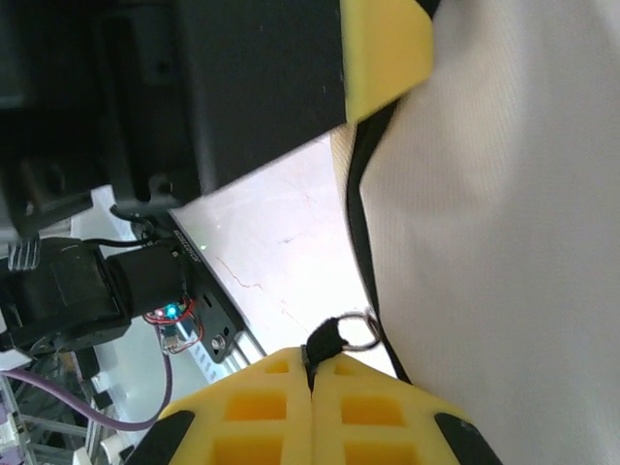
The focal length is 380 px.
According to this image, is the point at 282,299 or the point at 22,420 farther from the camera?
the point at 22,420

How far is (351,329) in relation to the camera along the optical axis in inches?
9.64

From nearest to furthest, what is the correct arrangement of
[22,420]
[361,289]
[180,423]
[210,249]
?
[180,423] < [361,289] < [210,249] < [22,420]

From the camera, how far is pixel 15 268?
10.52 inches

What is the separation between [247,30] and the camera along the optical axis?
0.074 metres

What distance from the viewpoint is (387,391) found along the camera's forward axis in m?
0.071

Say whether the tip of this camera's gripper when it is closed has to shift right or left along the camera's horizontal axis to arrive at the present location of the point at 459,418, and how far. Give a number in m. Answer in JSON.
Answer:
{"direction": "right", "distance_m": 0.023}

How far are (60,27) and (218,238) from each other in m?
0.274

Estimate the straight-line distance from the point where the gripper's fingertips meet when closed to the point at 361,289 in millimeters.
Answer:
143

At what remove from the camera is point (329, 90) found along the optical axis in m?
0.082

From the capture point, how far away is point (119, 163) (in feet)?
0.277

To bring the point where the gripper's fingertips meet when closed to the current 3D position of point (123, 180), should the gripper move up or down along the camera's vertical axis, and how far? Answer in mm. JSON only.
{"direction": "up", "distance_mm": 46}

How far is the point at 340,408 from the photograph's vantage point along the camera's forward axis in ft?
0.221

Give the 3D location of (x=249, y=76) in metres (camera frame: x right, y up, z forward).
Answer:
(-0.012, 0.031, 0.076)

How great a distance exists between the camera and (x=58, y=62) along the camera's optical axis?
0.064m

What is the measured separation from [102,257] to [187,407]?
309 millimetres

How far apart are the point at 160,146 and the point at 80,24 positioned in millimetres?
27

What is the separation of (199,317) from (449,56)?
31.9 centimetres

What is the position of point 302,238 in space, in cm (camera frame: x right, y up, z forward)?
(-0.3, -0.5, 25.9)

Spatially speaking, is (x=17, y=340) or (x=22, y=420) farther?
(x=22, y=420)

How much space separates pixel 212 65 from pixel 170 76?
0.013 m

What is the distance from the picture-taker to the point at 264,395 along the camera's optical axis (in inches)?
2.81

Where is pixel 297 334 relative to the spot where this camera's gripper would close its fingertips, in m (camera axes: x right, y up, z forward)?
(-0.008, -0.043, 0.190)

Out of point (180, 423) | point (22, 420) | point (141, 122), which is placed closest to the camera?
point (180, 423)

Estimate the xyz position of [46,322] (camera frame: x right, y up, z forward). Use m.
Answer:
(-0.188, -0.066, 0.272)

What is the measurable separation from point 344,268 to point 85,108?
0.607 ft

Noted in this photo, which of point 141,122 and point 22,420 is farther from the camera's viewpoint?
point 22,420
